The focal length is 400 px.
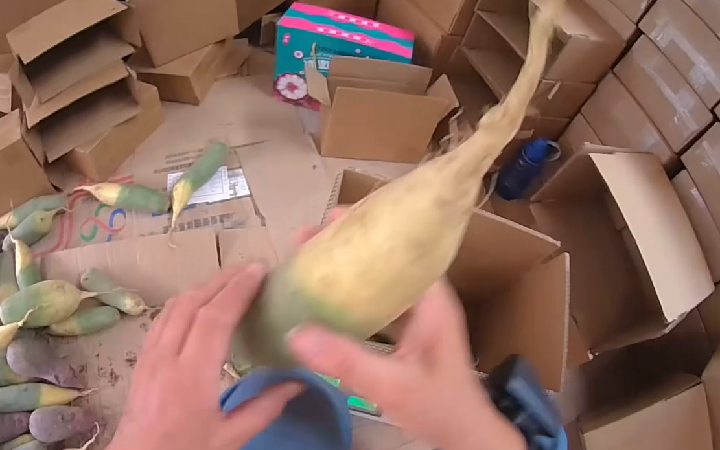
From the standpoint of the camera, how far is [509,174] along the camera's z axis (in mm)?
1028

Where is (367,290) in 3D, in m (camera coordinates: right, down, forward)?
(0.003, 0.025, 0.153)

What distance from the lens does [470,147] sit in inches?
5.05

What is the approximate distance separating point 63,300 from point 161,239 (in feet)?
0.80

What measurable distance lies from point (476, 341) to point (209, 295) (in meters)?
0.66

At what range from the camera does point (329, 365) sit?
0.17m

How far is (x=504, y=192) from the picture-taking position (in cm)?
107.3

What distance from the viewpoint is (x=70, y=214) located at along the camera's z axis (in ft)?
2.56

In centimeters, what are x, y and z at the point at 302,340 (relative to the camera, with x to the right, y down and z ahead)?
(-2.5, 5.0, 16.9)

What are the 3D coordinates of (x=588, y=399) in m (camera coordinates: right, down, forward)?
(0.641, 0.432, 0.879)

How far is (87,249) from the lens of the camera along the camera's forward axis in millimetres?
685

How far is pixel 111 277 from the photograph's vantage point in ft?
2.29

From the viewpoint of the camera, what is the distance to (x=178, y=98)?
3.144 feet

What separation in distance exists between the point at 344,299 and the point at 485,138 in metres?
0.08

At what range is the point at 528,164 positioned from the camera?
1.01m
